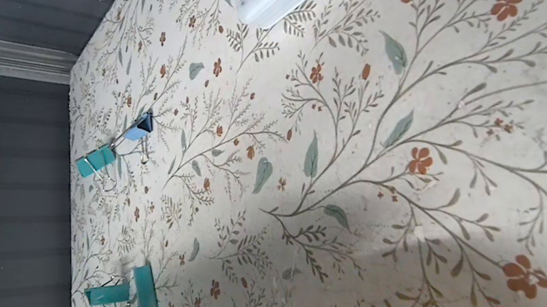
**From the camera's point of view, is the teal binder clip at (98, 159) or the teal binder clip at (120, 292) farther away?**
the teal binder clip at (98, 159)

